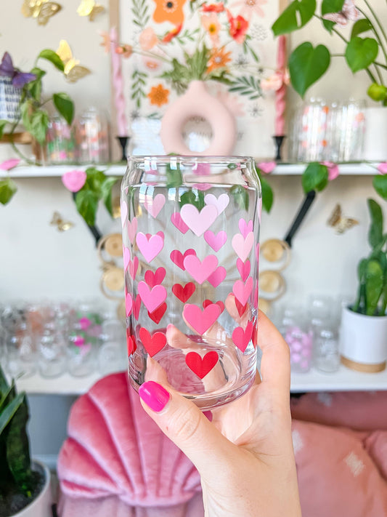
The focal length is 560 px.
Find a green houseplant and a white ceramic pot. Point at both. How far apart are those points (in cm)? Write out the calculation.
Green houseplant: pixel (368, 304), depth ≈ 122.2 cm
White ceramic pot: pixel (363, 341), depth ≈ 122.4 cm
Difference in the image plane ≈ 8.2 cm
Depth difference = 122.4 - 122.2 = 0.2 cm
Straight-line distance = √(difference in the image plane² + depth difference²) = √(8.2² + 0.2²) = 8.2 cm
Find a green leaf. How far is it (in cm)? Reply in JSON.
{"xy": [373, 286], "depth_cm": 120.3}
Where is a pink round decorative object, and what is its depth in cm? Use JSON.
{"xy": [205, 110], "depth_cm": 114.5}
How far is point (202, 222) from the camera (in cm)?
64.0
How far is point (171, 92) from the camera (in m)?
1.219
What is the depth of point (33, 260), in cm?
135.7
